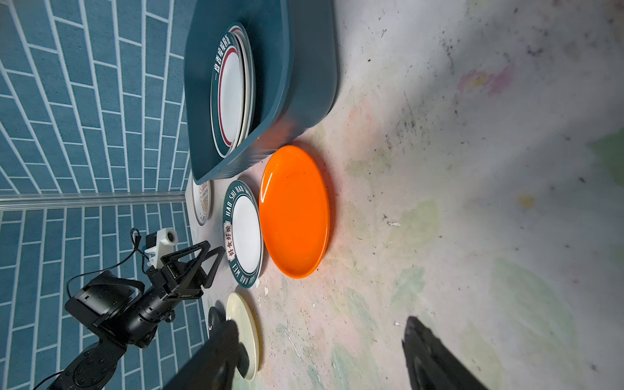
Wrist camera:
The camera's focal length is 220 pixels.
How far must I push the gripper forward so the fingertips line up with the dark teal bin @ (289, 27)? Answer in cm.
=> 13.4 cm more.
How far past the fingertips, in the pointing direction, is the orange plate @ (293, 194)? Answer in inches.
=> 7.7 in.
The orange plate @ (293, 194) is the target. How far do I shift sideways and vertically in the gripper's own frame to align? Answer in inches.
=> Move the gripper 1.1 in to the left and 1.2 in down.
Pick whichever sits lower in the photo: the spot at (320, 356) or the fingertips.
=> In the photo, the spot at (320, 356) appears lower than the fingertips.
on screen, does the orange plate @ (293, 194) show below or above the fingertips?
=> In the image, the orange plate @ (293, 194) is above the fingertips.
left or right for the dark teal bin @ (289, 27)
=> Left, no doubt.
